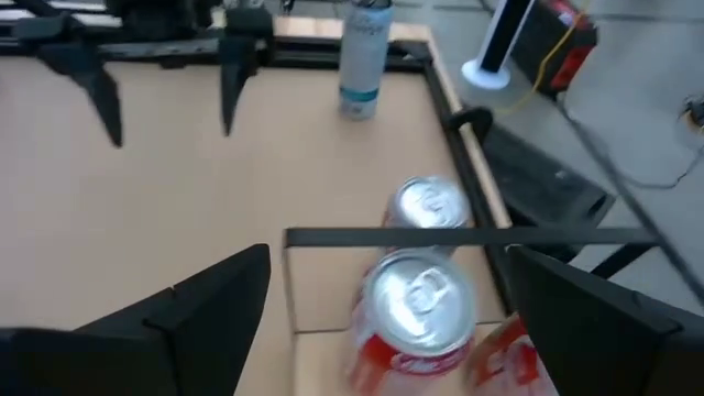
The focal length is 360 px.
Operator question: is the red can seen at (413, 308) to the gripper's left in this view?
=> No.
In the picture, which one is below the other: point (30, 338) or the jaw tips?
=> Point (30, 338).
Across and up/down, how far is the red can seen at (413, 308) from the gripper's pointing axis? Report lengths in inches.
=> 0.7 in to the right / 2.2 in down.
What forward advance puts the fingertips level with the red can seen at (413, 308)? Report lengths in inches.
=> 1.9 in.
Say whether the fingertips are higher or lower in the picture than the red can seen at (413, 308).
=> Higher.
